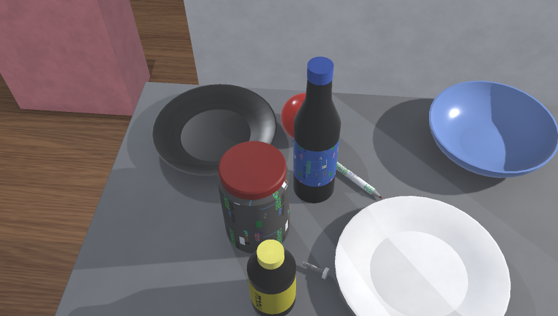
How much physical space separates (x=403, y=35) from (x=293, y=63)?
0.875 feet

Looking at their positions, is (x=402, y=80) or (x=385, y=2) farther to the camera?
(x=402, y=80)

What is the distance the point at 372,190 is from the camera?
747 millimetres

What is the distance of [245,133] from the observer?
83.0 cm

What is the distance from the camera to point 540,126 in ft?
2.606

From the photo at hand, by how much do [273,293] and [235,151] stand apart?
0.172 meters

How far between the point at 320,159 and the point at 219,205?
0.565 ft

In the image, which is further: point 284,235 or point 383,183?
point 383,183

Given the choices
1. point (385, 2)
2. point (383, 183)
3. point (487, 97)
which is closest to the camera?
point (383, 183)

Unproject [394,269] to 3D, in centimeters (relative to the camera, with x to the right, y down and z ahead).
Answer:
(15.0, 14.4, 67.4)

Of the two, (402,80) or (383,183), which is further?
(402,80)

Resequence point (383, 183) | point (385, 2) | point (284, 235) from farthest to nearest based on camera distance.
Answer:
point (385, 2) > point (383, 183) > point (284, 235)

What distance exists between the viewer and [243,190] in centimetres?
59.3

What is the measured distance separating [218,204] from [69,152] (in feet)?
4.162

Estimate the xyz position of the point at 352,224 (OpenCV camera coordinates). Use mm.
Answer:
(99, 90, 699)

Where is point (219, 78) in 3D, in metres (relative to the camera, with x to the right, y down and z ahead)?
(-0.151, -0.204, 1.330)

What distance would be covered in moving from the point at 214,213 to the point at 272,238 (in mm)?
111

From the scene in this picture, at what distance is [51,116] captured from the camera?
195.0cm

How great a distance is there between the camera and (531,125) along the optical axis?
80.7 centimetres

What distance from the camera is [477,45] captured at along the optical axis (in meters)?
1.173

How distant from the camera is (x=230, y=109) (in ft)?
2.833

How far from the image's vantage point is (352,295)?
25.11 inches

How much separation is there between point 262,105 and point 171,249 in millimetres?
281
